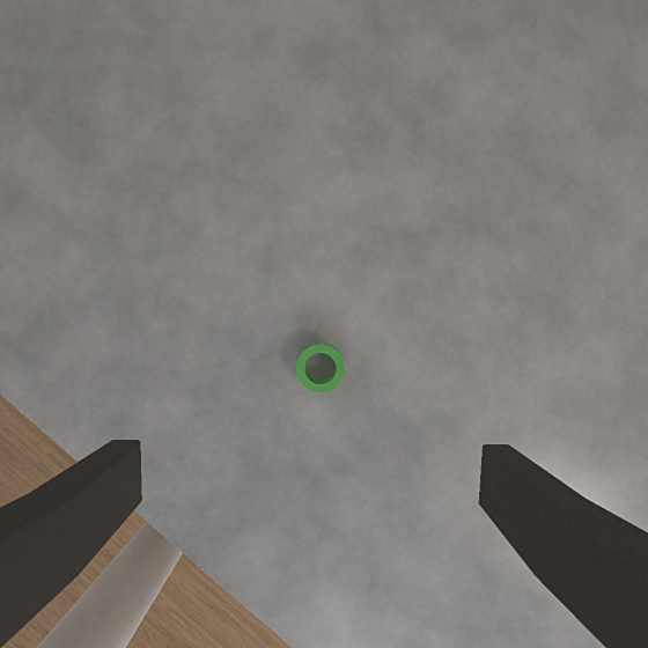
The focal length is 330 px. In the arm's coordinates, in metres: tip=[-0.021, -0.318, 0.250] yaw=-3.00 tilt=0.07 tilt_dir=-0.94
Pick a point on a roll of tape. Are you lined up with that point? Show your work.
Roll of tape: pixel (316, 383)
Going straight down, the gripper lands at: (322, 361)
Gap right in the picture ≈ -0.006 m
Gap up in the picture ≈ -0.020 m
Picture right, in the arm's axes = (cos(yaw), sin(yaw)) = (cos(-3.00), sin(-3.00)) = (-0.990, -0.141)
Picture up, in the arm's axes = (-sin(yaw), cos(yaw)) = (0.141, -0.990)
Move = gap right · picture right + gap up · picture up = -0.006 · (-0.990, -0.141) + (-0.020) · (0.141, -0.990) = (0.003, 0.021) m
Goal = tip + move = (-0.021, -0.318) + (0.003, 0.021) = (-0.018, -0.297) m
Length of the move = √(0.003² + 0.021²) = 0.021 m
Lined up (within 0.02 m)? 0.021 ≥ 0.02, so no
